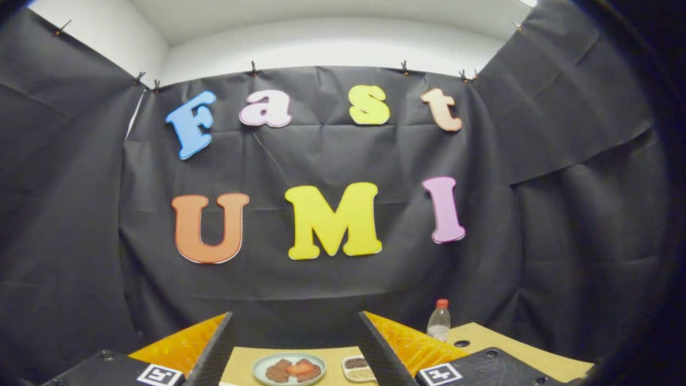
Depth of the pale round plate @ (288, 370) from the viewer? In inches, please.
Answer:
Approximately 19.7 inches.
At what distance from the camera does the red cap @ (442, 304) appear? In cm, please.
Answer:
Approximately 55.6 centimeters.
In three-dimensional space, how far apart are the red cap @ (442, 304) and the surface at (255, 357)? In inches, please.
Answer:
Approximately 23.7 inches.
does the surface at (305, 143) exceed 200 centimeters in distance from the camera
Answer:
No.
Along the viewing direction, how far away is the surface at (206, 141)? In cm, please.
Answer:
Approximately 95.1 centimeters.
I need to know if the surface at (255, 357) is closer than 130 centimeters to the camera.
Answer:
Yes.
